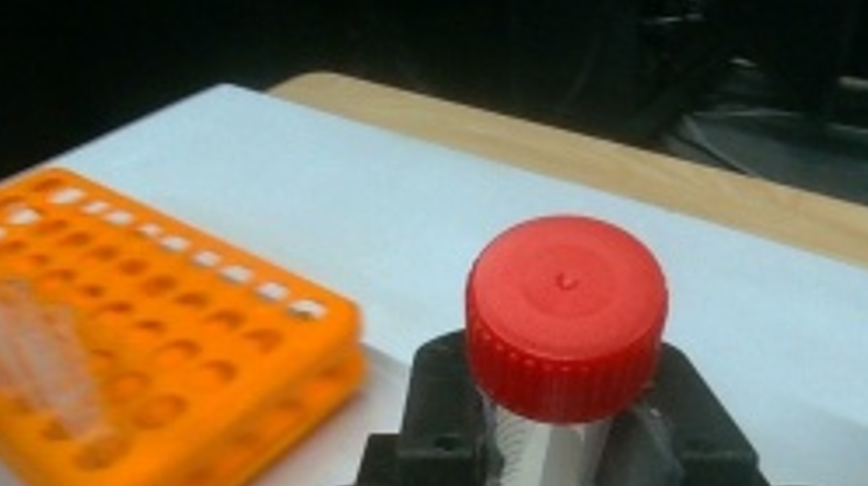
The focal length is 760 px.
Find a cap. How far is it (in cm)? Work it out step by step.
Location: (565, 295)
Edges: (567, 218), (567, 421)
Apparent size = 421 − 218 = 203 px
Real size ≈ 1.9 cm
Distance = focal length × real size / apparent size = 760 × 1.9 / 203 = 7.1 cm
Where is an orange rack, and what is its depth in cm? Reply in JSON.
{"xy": [225, 361], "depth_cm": 28.1}
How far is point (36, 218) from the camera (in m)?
0.381
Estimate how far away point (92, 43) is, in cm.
116.2
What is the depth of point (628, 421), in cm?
7.8
